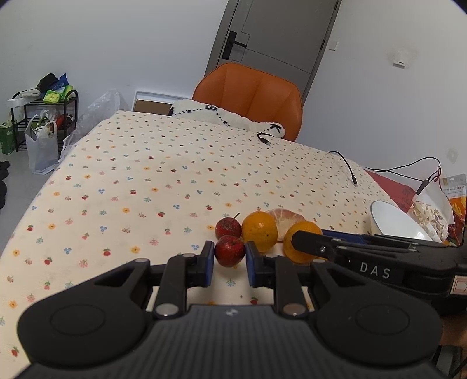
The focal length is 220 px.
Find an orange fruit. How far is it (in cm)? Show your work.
Location: (258, 225)
Opposite edges: (245, 218), (276, 241)
Span in the image = √((276 − 245)² + (241 − 218)²) = 39 px
True span ≈ 3.7 cm
Depth = focal length × true span ÷ span in the image = 220 × 3.7 ÷ 39 = 20.9 cm
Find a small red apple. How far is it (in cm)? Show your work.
Location: (229, 252)
Opposite edges: (222, 236), (236, 264)
Span in the image = √((236 − 222)² + (264 − 236)²) = 31 px
True span ≈ 2.2 cm
Depth = focal length × true span ÷ span in the image = 220 × 2.2 ÷ 31 = 15.6 cm
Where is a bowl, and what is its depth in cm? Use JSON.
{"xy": [390, 220], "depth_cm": 32.9}
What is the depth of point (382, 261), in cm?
9.6
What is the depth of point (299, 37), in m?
1.36
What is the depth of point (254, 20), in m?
1.23
